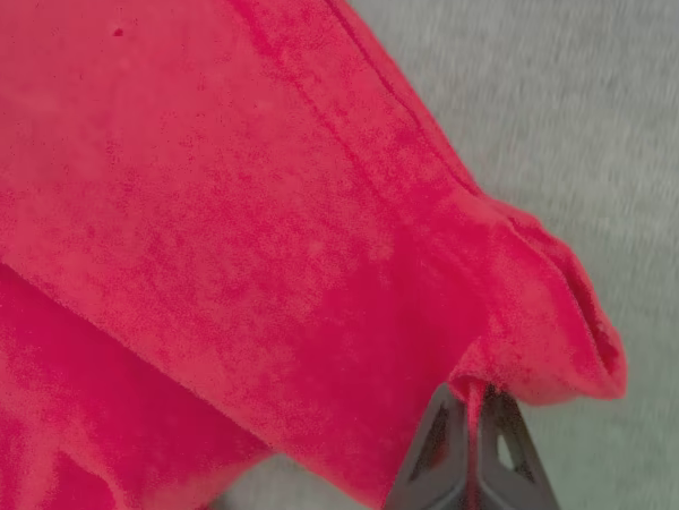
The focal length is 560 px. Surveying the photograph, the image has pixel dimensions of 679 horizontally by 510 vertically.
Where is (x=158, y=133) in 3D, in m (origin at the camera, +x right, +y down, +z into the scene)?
(-0.041, -0.028, 0.151)

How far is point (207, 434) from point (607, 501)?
3.88 inches

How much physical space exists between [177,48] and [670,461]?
16.2cm

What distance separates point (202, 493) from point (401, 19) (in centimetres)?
13.3

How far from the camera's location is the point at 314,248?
140 mm

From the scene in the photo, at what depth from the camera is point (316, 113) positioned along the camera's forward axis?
0.153 meters

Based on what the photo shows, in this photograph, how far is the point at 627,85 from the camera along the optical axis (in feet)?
0.473

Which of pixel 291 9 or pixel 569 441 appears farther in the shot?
pixel 291 9

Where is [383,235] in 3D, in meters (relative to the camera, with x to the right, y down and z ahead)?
(0.011, -0.005, 0.139)

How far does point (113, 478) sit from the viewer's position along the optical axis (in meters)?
0.136

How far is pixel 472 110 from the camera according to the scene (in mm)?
151

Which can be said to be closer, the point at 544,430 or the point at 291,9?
the point at 544,430

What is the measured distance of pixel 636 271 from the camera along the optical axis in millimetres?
132

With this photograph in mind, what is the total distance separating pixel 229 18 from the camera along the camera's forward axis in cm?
16.3

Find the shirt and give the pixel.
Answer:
(535, 333)

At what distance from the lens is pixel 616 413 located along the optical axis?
0.125 m

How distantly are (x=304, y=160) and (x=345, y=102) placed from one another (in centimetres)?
1.8
